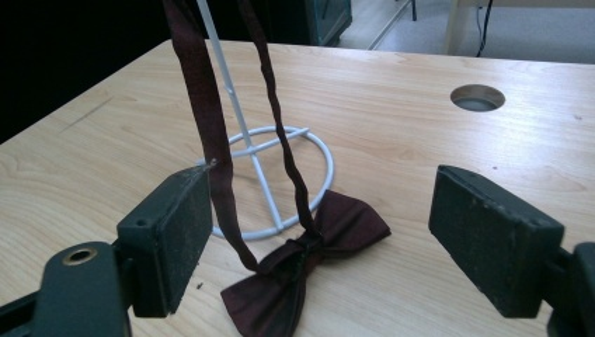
How far away does pixel [460, 25] sit from the point where this was shot?
(A) 1385 mm
(B) 645 mm
(C) 301 mm
Answer:
(A)
How far away does pixel [340, 198] sit from the point where this was shot?
(A) 62 mm
(B) 229 mm
(C) 96 mm
(D) 148 mm
Answer:
(B)
How far away does pixel [465, 280] sit from the point where this was shot?
(A) 189 mm
(B) 102 mm
Answer:
(A)
How far away does pixel [493, 252] sit from the point where this was shot?
(A) 72 mm
(B) 338 mm
(C) 156 mm
Answer:
(A)
How far away does pixel [308, 77] sit from the point where this was shot?
(A) 656 mm
(B) 394 mm
Answer:
(B)
How far away does pixel [148, 204] sit from the point where this was shot?
(A) 18 mm
(B) 72 mm
(C) 36 mm
(D) 9 mm
Answer:
(B)
